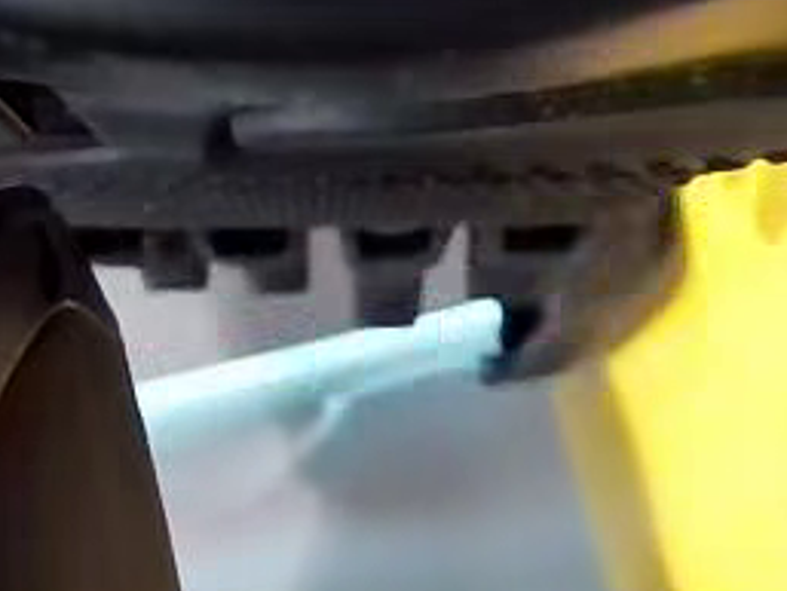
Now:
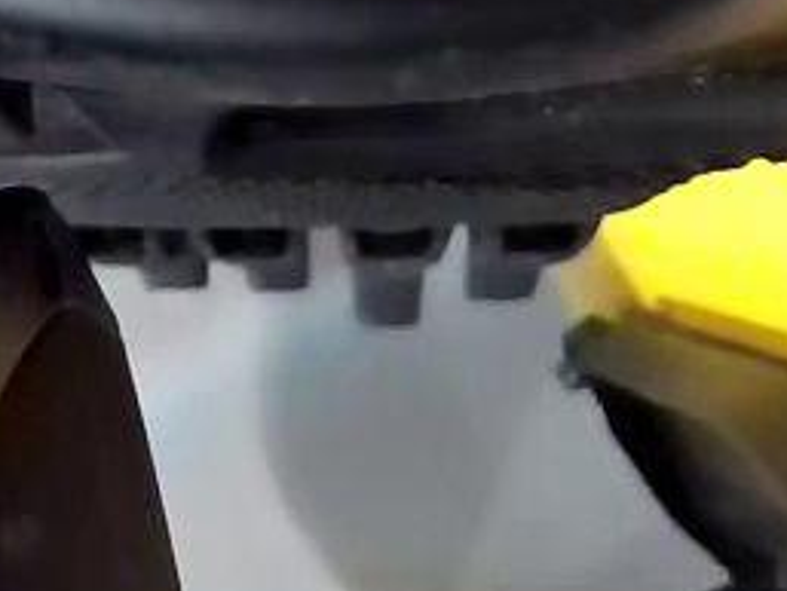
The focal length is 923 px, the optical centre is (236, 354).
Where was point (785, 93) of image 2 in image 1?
on the gripper
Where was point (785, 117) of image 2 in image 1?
on the gripper
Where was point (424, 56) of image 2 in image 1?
on the gripper
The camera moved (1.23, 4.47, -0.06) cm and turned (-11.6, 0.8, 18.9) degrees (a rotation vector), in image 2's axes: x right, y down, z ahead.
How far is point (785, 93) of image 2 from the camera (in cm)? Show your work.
Same point in image 1: it moves with the camera, so can't triangulate
Depth by eye ≈ 7.1 cm
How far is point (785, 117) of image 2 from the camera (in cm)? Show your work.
Same point in image 1: it moves with the camera, so can't triangulate
Depth by eye ≈ 7.2 cm
